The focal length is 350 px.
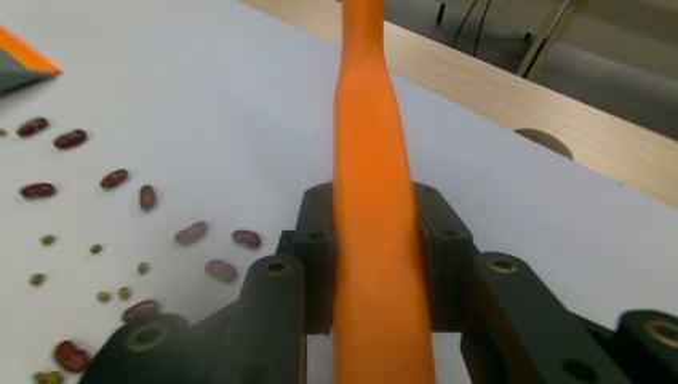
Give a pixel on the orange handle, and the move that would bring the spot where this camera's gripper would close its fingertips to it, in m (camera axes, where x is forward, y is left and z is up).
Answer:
(373, 223), offset (-0.041, 0.002, 0.000)

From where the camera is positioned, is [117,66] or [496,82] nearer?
[117,66]

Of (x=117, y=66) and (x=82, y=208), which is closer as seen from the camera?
(x=82, y=208)

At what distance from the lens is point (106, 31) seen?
281 mm

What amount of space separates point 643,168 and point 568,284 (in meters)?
0.139

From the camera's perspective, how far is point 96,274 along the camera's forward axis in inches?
6.27

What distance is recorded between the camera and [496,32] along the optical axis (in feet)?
5.162

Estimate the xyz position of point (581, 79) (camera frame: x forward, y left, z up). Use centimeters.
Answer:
(141.8, -100.0, 46.0)

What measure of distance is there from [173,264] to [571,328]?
160 millimetres

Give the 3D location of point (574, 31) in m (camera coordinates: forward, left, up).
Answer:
(1.071, -0.735, 0.497)

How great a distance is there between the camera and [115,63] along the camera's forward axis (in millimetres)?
257

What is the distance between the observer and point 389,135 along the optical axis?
0.268 ft

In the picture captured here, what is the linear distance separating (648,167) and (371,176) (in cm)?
26.9

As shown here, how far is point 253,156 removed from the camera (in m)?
0.208

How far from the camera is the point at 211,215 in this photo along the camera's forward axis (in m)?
0.182

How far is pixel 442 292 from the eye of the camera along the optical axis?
0.073 m

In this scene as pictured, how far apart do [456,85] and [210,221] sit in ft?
0.737

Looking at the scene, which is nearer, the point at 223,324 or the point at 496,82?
the point at 223,324
